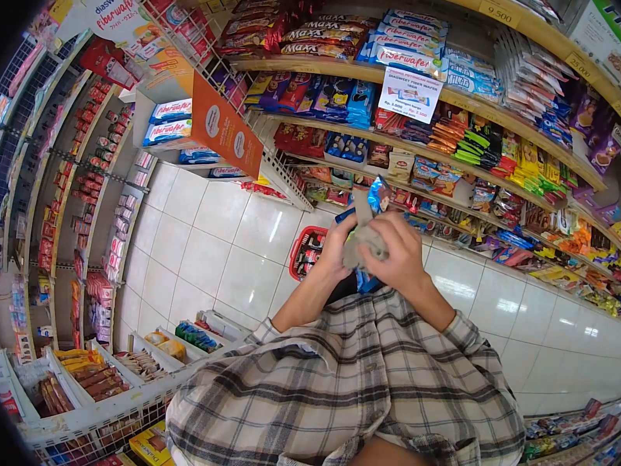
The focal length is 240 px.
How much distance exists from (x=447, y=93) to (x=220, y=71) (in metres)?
0.473

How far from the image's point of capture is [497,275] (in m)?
1.063

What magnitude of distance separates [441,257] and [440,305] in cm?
97.7

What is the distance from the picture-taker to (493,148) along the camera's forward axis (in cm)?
37.6

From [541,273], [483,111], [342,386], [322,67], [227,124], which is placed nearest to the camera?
[342,386]

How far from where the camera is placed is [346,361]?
0.905 ft

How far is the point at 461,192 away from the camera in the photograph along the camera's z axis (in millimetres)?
673

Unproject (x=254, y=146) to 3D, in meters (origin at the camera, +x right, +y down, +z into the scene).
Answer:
(-0.134, -0.202, 0.523)

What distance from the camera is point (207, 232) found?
4.819ft

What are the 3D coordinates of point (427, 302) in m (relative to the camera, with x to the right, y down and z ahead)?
(0.177, 0.106, 0.321)

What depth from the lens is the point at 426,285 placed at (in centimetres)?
32.8

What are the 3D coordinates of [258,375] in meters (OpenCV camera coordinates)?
(-0.062, 0.158, 0.229)

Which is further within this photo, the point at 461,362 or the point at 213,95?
the point at 213,95

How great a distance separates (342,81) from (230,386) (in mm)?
607

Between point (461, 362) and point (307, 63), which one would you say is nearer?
point (461, 362)

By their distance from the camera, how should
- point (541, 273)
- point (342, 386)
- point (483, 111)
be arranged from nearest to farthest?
point (342, 386)
point (483, 111)
point (541, 273)

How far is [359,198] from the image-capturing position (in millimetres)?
332

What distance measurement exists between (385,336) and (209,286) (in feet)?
4.442

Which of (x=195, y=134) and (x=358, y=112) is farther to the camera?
(x=358, y=112)

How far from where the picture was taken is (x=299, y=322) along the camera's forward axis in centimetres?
37.3

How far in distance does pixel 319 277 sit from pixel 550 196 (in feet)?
2.045

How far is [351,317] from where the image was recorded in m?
0.405

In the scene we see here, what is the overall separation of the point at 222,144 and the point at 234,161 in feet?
0.186
